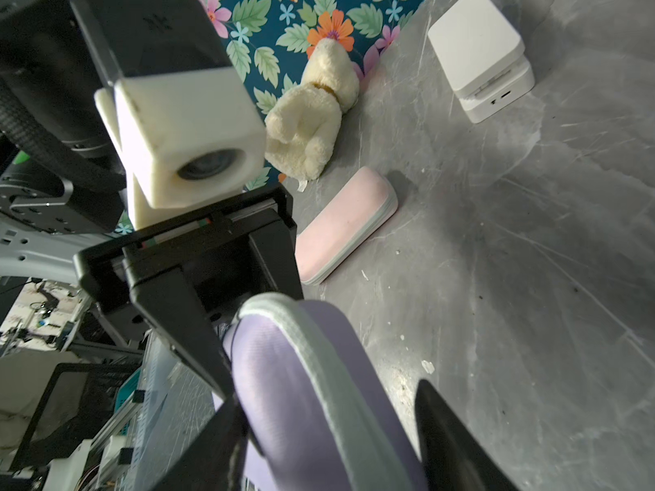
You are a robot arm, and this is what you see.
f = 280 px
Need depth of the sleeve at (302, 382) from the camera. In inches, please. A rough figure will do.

3

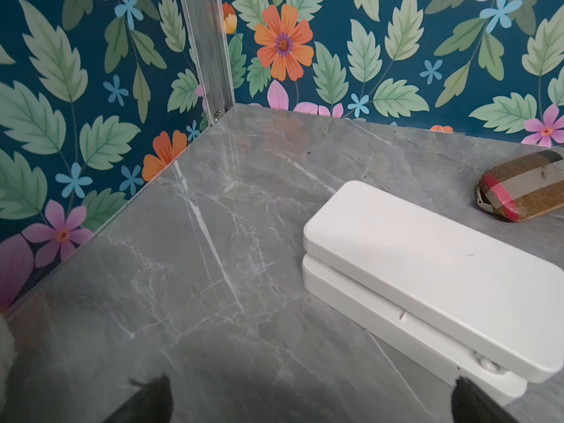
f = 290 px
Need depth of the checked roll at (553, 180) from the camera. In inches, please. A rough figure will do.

9

